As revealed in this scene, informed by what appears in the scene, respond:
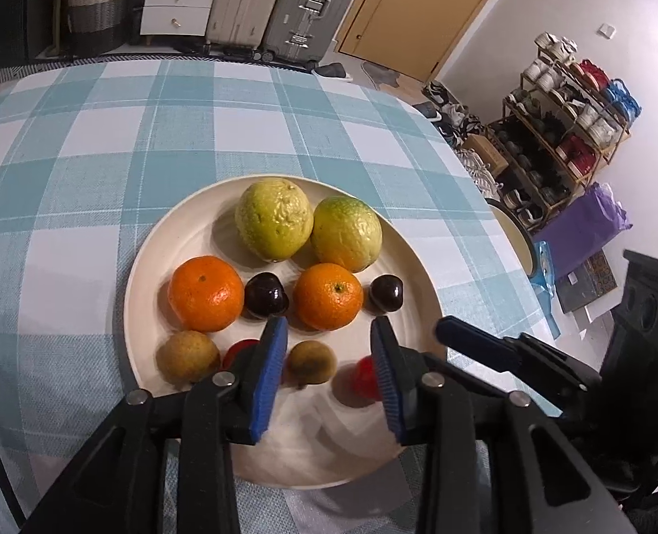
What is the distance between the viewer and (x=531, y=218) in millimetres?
1406

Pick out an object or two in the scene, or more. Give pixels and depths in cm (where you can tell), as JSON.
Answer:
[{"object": "blue-and-white checked tablecloth", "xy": [73, 148]}, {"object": "round cream ceramic plate", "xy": [154, 258], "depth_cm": 15.7}]

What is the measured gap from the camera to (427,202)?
1.033 feet

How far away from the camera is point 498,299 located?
28.8cm

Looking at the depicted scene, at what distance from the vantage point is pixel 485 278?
29.5cm

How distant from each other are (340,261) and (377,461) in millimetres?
130

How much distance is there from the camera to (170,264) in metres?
0.17

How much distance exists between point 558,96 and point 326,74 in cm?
137.9

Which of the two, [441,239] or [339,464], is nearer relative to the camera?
[339,464]

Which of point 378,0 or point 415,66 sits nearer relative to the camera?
point 378,0

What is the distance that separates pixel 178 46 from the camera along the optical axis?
115.9 centimetres

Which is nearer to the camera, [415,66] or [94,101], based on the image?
[94,101]

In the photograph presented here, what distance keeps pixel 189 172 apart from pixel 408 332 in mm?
215

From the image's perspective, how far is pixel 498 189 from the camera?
59.20 inches

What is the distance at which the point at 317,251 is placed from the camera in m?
0.20

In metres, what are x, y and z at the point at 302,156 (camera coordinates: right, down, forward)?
(-0.026, -0.107, 0.271)

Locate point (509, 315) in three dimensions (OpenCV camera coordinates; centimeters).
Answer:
(20.2, 5.8, 28.5)

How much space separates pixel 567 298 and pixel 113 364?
6.369 ft
